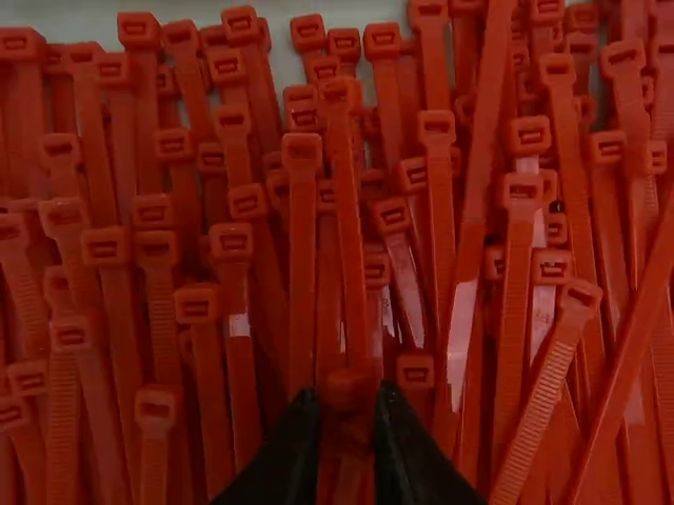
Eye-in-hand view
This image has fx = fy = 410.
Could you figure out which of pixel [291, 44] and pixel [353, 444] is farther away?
Pixel [291, 44].
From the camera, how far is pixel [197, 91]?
10.6 cm.
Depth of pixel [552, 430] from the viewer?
9.8 cm.
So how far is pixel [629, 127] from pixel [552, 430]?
7.7 cm.
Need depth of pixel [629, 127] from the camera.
10.2 cm.
